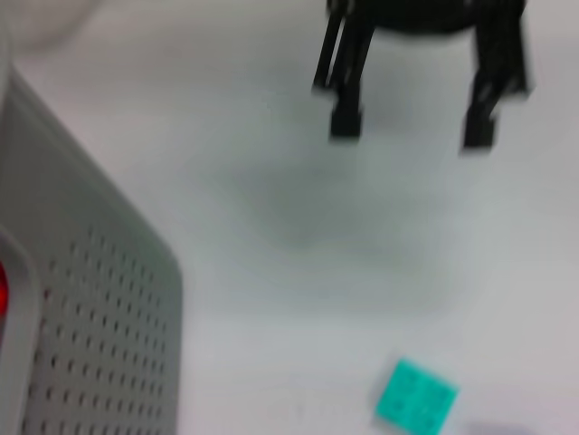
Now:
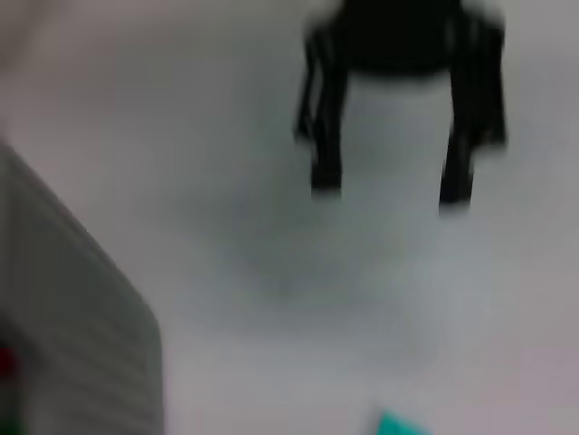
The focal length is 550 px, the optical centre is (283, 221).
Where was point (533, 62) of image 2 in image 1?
out of view
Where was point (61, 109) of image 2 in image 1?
[118, 74]
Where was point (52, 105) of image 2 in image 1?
[111, 71]
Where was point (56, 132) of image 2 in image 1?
[113, 96]
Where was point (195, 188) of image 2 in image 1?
[238, 153]
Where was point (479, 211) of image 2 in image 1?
[525, 186]
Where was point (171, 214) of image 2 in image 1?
[213, 177]
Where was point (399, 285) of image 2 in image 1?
[433, 257]
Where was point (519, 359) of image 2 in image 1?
[555, 339]
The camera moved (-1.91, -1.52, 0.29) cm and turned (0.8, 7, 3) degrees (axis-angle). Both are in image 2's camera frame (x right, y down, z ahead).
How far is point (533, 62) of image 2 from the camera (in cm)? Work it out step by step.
Match in image 1: out of view, so can't triangulate
Depth ≈ 35.1 cm
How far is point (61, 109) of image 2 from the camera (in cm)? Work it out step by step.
Match in image 1: (118, 74)
Lens distortion: small
Corrected for the turn = (118, 74) rotated by (-0.8, -7, -3) degrees = (35, 87)
Disparity in x = 35 - 61 = -26 px
Pixels from centre = 35 - 283 = -248 px
Depth = (focal length · move right - pixels from centre · move ahead) / disparity = (550 · (-1.91) - (-248) · 0.29) / (-26) = (-1050.5 - (-71.92)) / (-26) = -978.58 / (-26) = 37.6 cm
